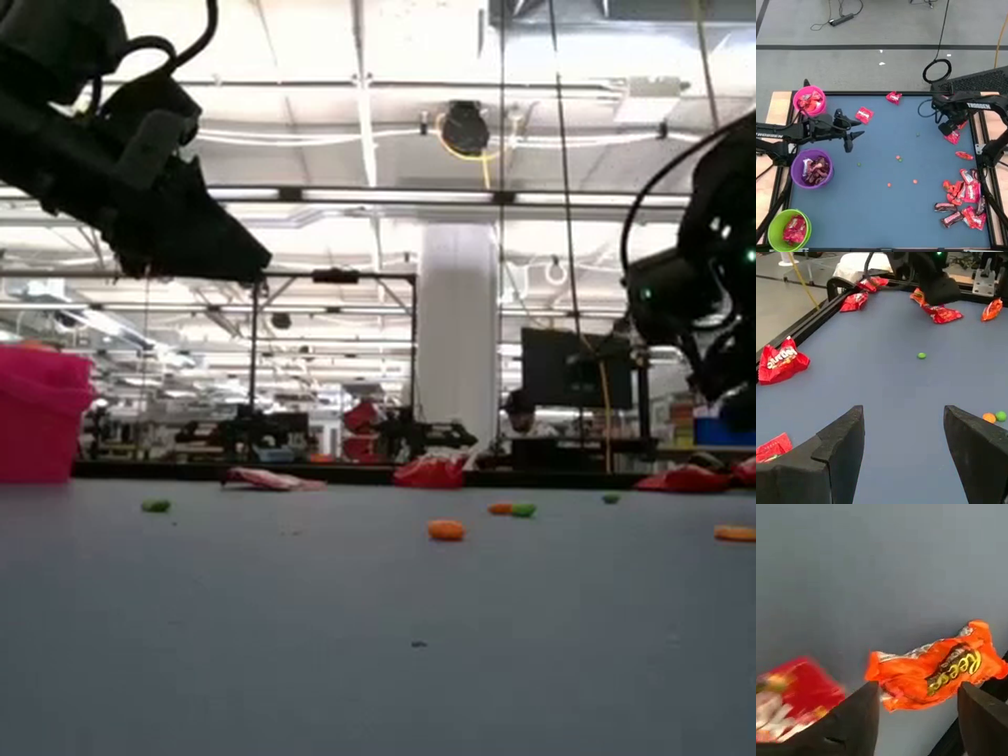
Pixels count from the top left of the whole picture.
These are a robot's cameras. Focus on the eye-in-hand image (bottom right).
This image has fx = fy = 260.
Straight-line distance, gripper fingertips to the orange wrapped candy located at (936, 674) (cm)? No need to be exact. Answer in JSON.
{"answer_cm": 1}
